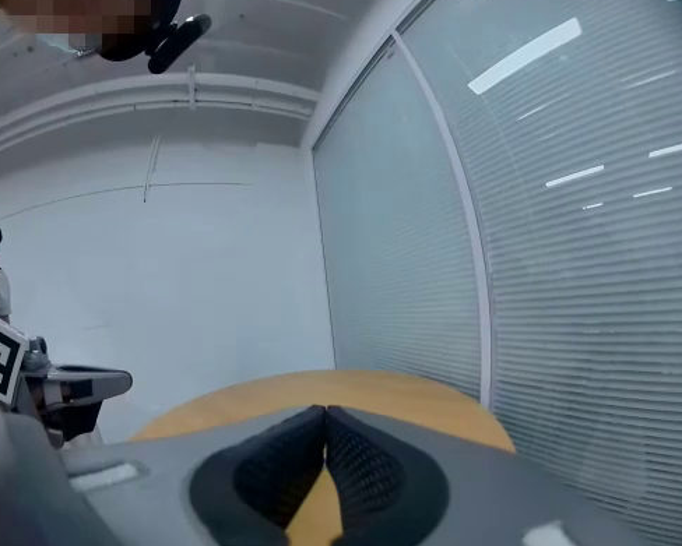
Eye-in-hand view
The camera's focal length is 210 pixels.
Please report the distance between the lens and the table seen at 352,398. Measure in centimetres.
61.0 cm

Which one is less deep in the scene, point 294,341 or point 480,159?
point 480,159

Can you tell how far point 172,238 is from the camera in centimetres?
136.3 cm

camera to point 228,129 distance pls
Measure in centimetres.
177.0 cm

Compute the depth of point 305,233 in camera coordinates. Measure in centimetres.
183.8 cm

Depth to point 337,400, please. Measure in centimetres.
60.5 cm

